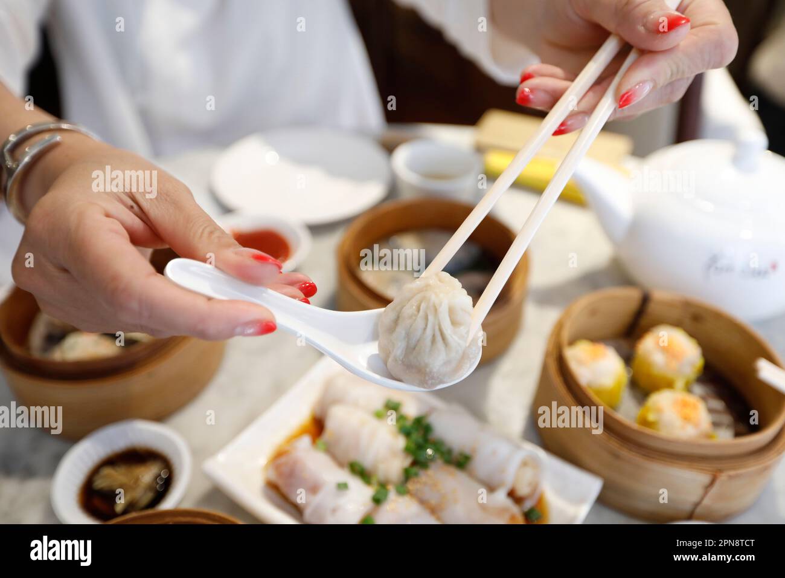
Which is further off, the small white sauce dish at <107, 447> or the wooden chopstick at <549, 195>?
small white sauce dish
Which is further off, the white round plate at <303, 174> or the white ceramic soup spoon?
white round plate
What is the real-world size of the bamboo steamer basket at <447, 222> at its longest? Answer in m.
0.129
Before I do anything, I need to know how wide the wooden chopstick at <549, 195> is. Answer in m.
0.006
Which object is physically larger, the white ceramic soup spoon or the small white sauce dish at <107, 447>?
white ceramic soup spoon
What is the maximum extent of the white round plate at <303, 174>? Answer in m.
0.148
